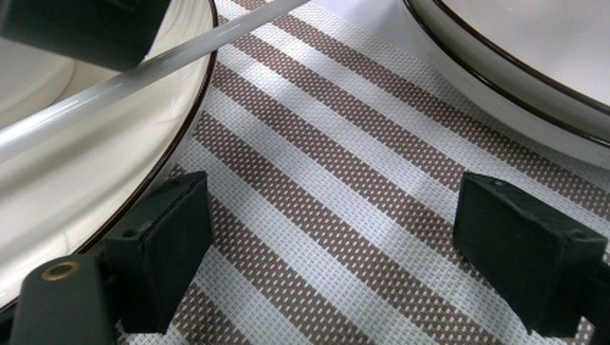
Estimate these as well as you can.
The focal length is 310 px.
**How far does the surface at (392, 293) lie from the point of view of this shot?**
92mm

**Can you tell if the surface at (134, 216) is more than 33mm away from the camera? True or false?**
true

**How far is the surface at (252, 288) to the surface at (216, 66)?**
95mm

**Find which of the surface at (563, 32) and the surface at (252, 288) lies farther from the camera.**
the surface at (563, 32)

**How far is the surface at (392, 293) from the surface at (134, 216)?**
72mm

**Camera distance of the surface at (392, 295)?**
92mm

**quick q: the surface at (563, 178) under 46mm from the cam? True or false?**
false

